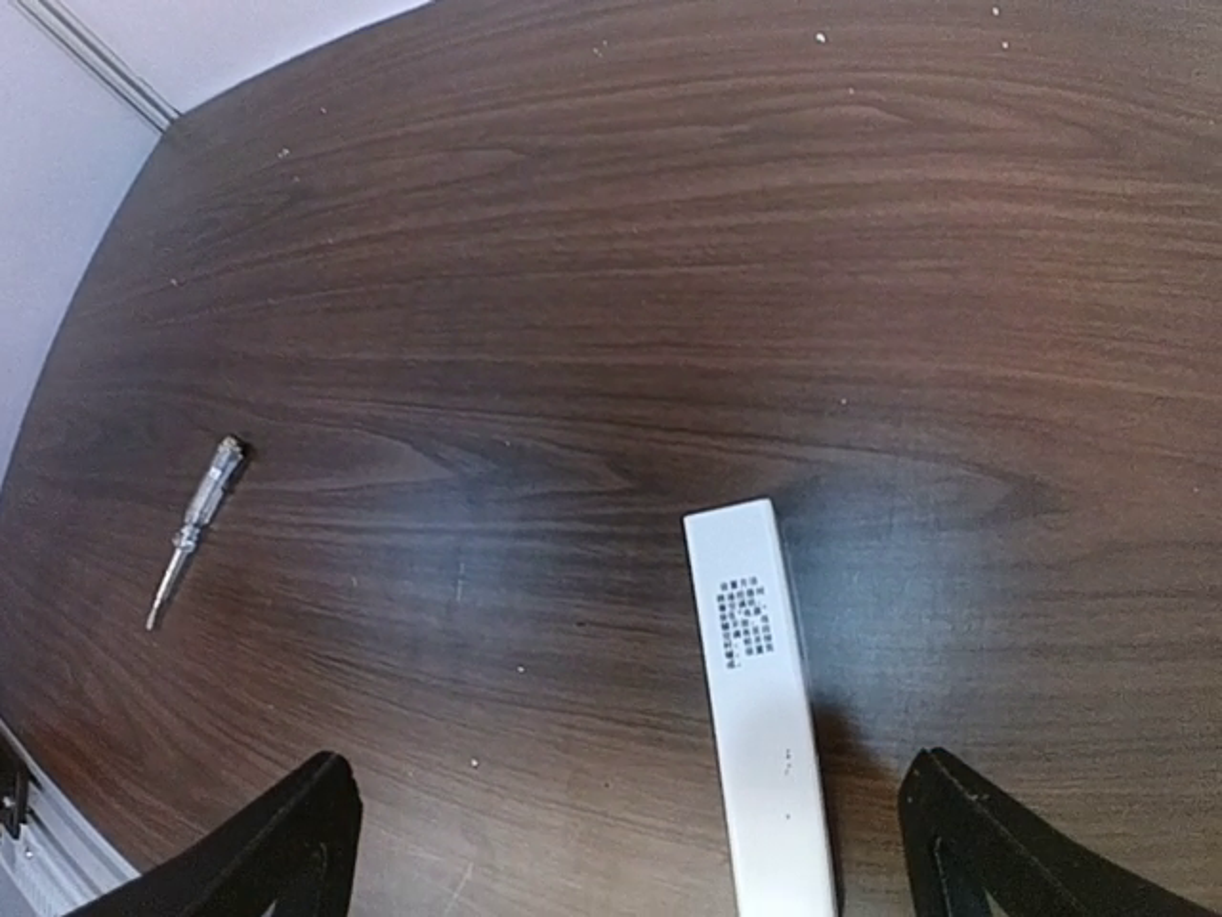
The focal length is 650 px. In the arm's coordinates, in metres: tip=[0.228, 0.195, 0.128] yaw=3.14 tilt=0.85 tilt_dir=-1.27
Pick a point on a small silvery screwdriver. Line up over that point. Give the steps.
Small silvery screwdriver: pixel (226, 459)
Going straight down, the gripper lands at: (738, 753)
Offset right in the picture ≈ -0.272 m
Offset up in the picture ≈ 0.137 m
Picture right, in the arm's axes = (cos(yaw), sin(yaw)) = (cos(3.14), sin(3.14)) = (-1.000, 0.002)
Picture up, in the arm's axes = (-sin(yaw), cos(yaw)) = (-0.002, -1.000)
Move = offset right * picture right + offset up * picture up = -0.272 * (-1.000, 0.002) + 0.137 * (-0.002, -1.000) = (0.272, -0.138) m
Goal = tip + move = (0.228, 0.195) + (0.272, -0.138) = (0.500, 0.057) m
Distance to move = sqrt(0.272^2 + (-0.138)^2) = 0.305 m
Lined up to begin with (within 0.02 m)? 0.305 >= 0.02, so no
